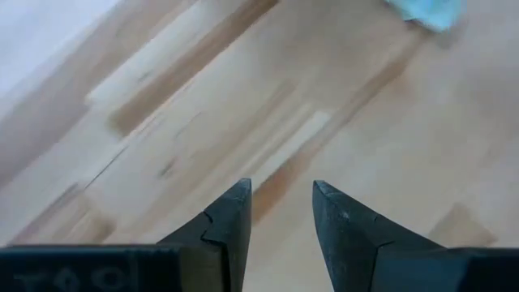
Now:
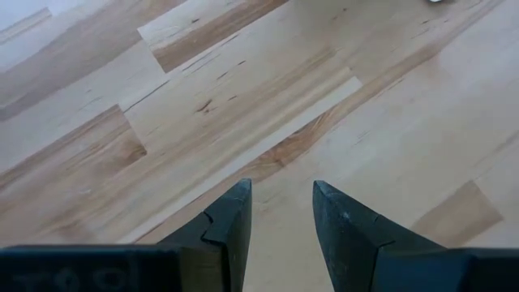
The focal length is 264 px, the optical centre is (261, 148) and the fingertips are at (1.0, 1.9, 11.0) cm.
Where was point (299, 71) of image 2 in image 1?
[263, 112]
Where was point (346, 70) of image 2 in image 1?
[310, 105]
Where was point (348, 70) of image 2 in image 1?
[311, 103]
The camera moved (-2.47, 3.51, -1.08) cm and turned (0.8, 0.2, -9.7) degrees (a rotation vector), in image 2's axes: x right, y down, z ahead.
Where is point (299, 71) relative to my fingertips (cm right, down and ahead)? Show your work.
Match in image 1: (263, 112)
Lens distortion: small
Corrected for the turn = (263, 112) rotated by (-0.8, -0.2, 9.7) degrees = (268, 117)
Disparity in y = 117 − 71 = 46 px
Pixels from centre = 117 − 148 = -31 px
Depth = (focal length × move down − pixels from centre × move ahead) / disparity = (264 × 3.51 − (-31) × (-1.08)) / 46 = (926.64 − 33.48) / 46 = 893.16 / 46 = 19.4 cm
Right of the camera = (x − centre x) × depth / focal length = (299 − 261) × 19.4 / 264 = 2.8 cm
Down from the camera = (y − centre y) × depth / focal length = (71 − 148) × 19.4 / 264 = -5.7 cm
Offset = (right, down, depth) − fingertips = (2.8, -5.7, 19.4) − (1.0, 1.9, 11.0) = (1.8, -7.6, 8.4) cm
Would the fingertips close on that exact spot? no
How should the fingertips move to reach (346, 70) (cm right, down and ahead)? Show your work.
Match in image 1: (310, 105)
Lens distortion: small
Corrected for the turn = (310, 105) rotated by (-0.8, -0.2, 9.7) degrees = (315, 118)
Disparity in y = 118 − 70 = 48 px
Pixels from centre = 118 − 148 = -30 px
Depth = (focal length × move down − pixels from centre × move ahead) / disparity = (264 × 3.51 − (-30) × (-1.08)) / 48 = (926.64 − 32.4) / 48 = 894.24 / 48 = 18.6 cm
Right of the camera = (x − centre x) × depth / focal length = (346 − 261) × 18.6 / 264 = 6.0 cm
Down from the camera = (y − centre y) × depth / focal length = (70 − 148) × 18.6 / 264 = -5.5 cm
Offset = (right, down, depth) − fingertips = (6.0, -5.5, 18.6) − (1.0, 1.9, 11.0) = (5.0, -7.4, 7.6) cm
Would the fingertips close on that exact spot? no
